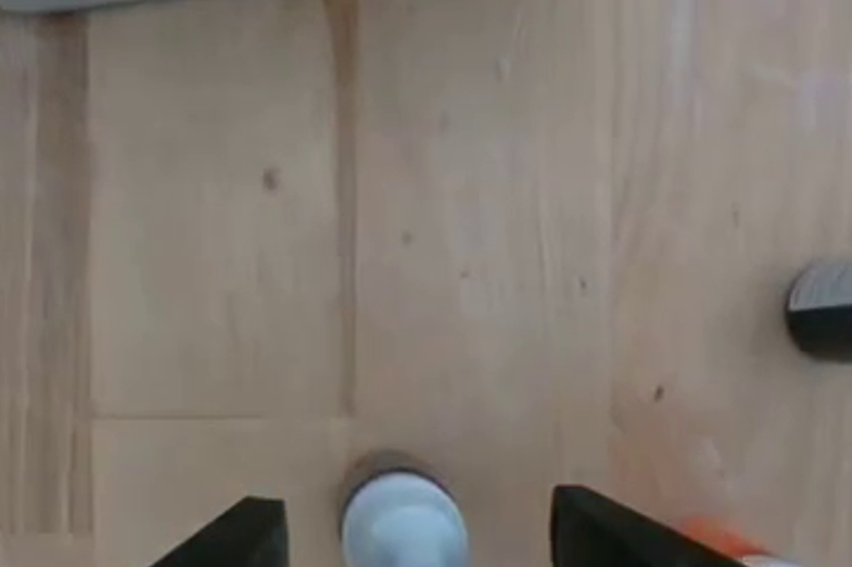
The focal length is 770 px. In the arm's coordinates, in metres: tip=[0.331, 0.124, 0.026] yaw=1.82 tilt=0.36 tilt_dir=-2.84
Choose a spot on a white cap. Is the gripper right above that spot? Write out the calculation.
White cap: at (404, 525)
Going straight down, the gripper lands at: (414, 500)
Offset right in the picture ≈ -0.001 m
Offset up in the picture ≈ -0.004 m
Picture right, in the arm's axes = (cos(yaw), sin(yaw)) = (cos(1.82), sin(1.82)) = (-0.247, 0.969)
Picture up, in the arm's axes = (-sin(yaw), cos(yaw)) = (-0.969, -0.247)
Move = offset right × picture right + offset up × picture up = -0.001 × (-0.247, 0.969) + (-0.004) × (-0.969, -0.247) = (0.004, 0.000) m
Target = tip + move = (0.331, 0.124) + (0.004, 0.000) = (0.335, 0.124) m
Distance to move = √(0.004² + 0.000²) = 0.004 m
Lined up (within 0.02 m)? 0.004 < 0.02, so yes
